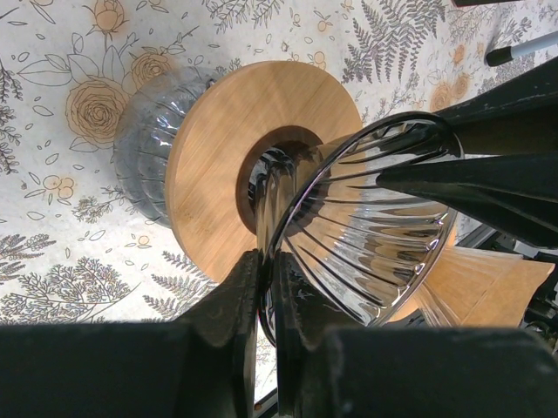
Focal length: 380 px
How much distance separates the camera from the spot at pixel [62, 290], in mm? It's about 248 millimetres away.
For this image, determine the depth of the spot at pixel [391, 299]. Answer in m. Roughly 0.188 metres.
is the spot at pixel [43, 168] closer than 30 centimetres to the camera yes
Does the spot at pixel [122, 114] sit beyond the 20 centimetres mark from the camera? yes
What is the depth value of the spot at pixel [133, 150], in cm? That's 24.8 centimetres.
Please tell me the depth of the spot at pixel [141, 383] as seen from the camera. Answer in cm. Estimated at 3.0 centimetres.
